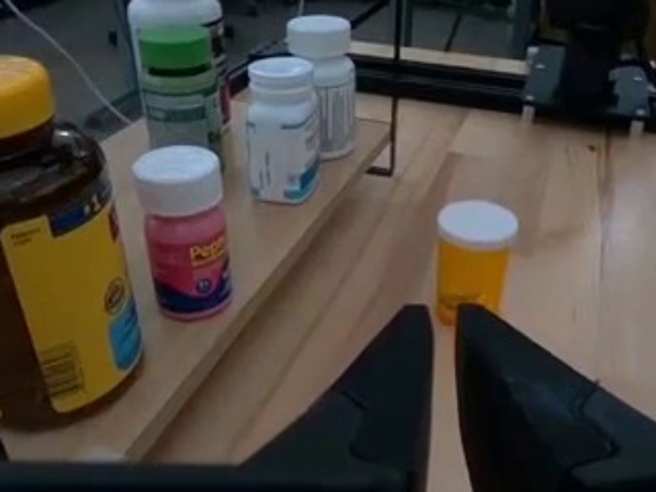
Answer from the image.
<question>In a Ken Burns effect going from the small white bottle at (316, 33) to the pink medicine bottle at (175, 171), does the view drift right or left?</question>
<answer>left</answer>
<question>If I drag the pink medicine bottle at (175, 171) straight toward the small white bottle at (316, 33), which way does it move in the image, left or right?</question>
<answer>right</answer>
